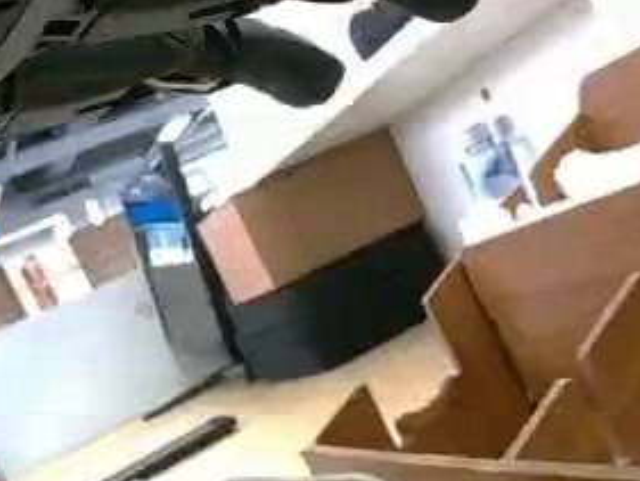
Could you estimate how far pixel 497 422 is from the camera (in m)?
0.28

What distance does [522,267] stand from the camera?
10.72 inches

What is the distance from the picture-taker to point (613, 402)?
0.18m

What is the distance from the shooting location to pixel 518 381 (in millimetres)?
288
